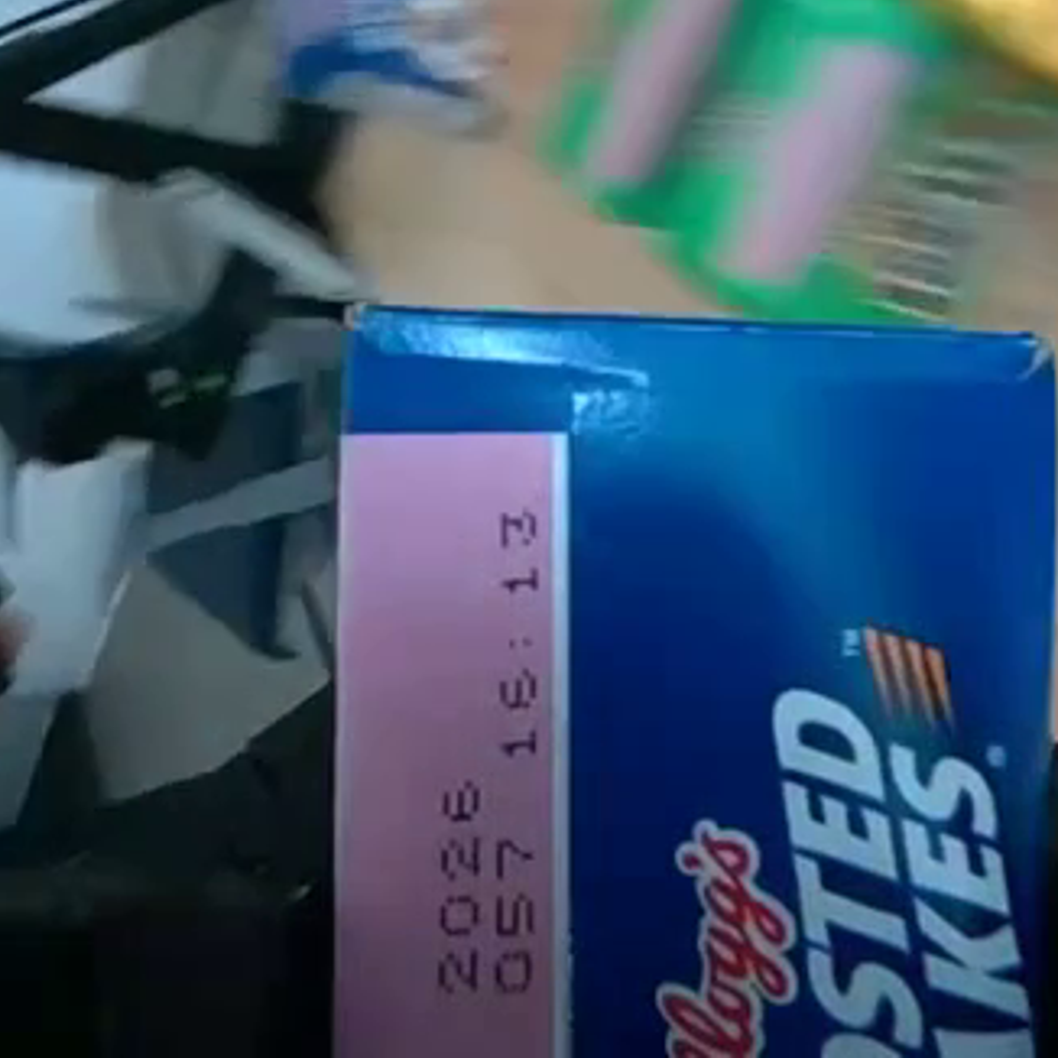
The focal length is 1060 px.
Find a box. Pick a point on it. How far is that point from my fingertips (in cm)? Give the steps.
Where the fingertips would meet: at (631, 654), depth ≈ 10.9 cm
Box: at (689, 735), depth ≈ 6.4 cm
Forward = object depth − fingertip depth = 6.4 − 10.9 = -4.5 cm
Right of the fingertips ≈ -0.1 cm
Down from the fingertips ≈ -0.3 cm
Distance = √(forward² + right² + down²) = √((-4.5)² + (-0.1)² + (-0.3)²) = 4.5 cm
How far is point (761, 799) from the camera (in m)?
0.063
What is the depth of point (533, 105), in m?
0.570
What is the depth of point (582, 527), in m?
0.065
